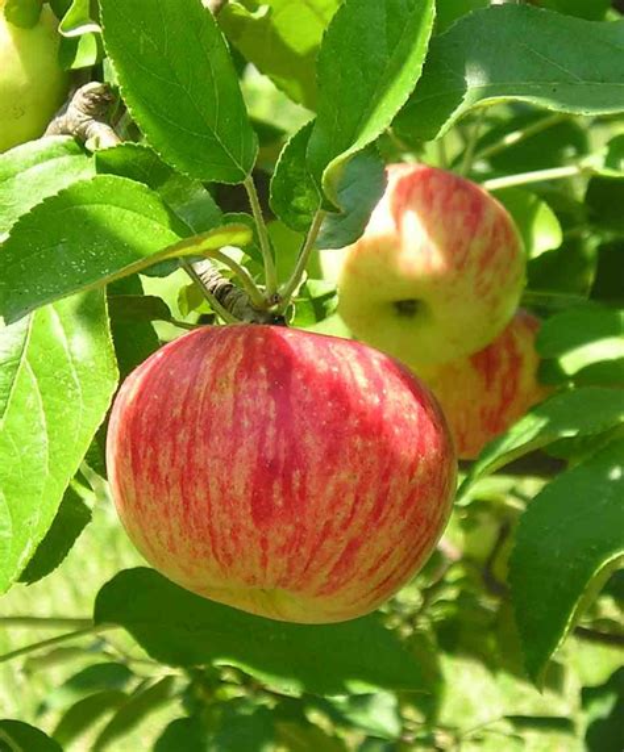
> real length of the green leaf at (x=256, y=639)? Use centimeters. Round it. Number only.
9
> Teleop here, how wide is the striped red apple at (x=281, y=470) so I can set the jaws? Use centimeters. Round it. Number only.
7
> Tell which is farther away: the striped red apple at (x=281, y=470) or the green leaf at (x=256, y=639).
green leaf
